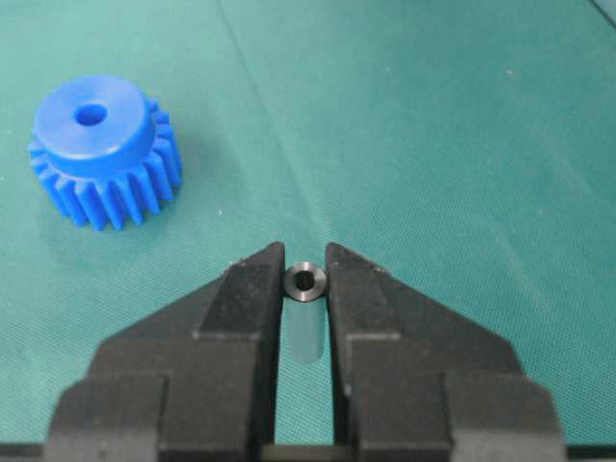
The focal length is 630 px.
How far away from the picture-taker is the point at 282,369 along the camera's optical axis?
0.255 metres

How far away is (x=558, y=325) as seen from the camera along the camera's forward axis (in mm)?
266

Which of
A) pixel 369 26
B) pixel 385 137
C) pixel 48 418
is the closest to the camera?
pixel 48 418

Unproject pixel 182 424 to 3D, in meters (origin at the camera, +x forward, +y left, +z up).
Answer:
(0.079, 0.015, -0.023)

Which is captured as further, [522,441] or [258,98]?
[258,98]

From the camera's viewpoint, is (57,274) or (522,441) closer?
(522,441)

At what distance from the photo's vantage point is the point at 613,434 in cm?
24.1

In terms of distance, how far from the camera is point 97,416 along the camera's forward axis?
3.11 inches

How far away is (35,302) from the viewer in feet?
0.892

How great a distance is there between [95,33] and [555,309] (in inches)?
11.46

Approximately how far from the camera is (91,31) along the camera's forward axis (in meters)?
0.366

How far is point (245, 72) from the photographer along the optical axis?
0.347 metres

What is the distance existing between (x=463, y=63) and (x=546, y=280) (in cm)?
14.0

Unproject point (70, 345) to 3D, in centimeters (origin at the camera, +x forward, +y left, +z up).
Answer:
(26.1, 9.8, -4.4)

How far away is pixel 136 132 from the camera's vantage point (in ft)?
0.876

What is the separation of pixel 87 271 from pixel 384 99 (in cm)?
17.6

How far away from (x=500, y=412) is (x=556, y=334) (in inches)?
7.93

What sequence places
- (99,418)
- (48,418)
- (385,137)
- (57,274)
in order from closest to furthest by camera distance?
1. (99,418)
2. (48,418)
3. (57,274)
4. (385,137)

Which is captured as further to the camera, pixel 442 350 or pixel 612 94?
pixel 612 94

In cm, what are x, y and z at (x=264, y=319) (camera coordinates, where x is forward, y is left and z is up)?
(10.9, 0.7, -1.4)

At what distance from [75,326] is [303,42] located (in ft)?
0.664

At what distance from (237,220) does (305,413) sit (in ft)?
0.318

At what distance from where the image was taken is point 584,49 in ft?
1.173
